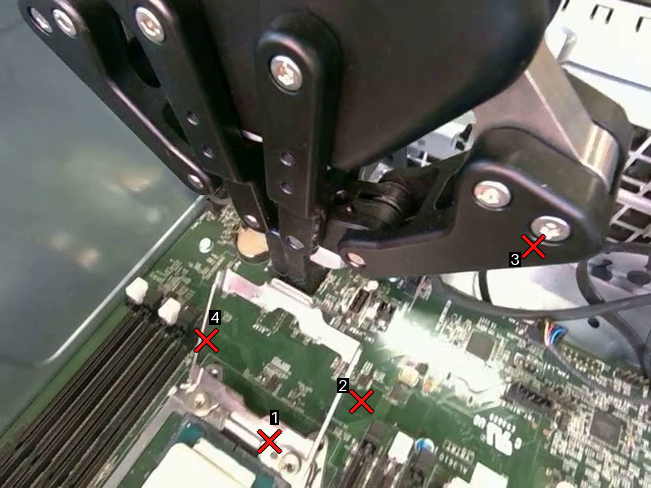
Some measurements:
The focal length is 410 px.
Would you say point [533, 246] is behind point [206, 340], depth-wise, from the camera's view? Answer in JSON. {"answer": false}
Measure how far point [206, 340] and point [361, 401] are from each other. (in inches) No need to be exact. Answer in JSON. {"answer_in": 3}
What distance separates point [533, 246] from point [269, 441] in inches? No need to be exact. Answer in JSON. {"answer_in": 5}
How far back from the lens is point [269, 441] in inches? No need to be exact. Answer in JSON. {"answer_in": 6}
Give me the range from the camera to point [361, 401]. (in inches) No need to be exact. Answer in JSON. {"answer_in": 7}
